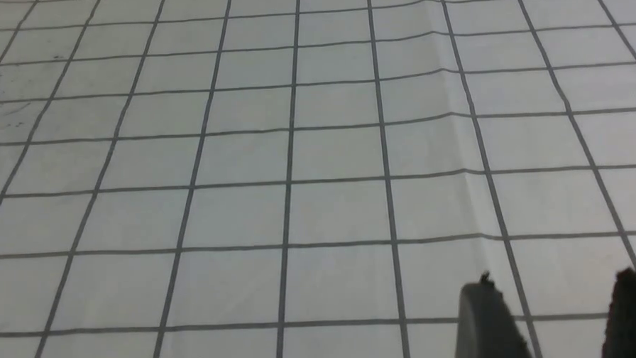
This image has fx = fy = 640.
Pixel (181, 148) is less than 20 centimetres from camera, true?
No.

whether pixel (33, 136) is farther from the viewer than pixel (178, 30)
No.

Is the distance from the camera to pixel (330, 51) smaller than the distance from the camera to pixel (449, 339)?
No.

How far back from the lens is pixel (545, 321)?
23.9 centimetres.

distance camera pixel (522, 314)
24.3 centimetres.

